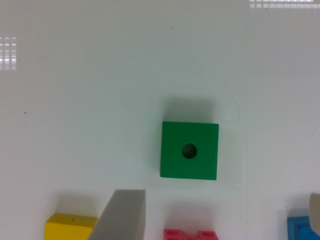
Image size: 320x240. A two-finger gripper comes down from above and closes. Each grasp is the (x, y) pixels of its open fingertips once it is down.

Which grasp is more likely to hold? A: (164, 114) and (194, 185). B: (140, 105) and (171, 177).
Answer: A

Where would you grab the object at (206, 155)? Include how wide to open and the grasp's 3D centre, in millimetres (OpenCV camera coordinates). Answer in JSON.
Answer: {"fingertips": [[151, 147], [224, 149]], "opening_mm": 83, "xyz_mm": [31, 33, 347]}

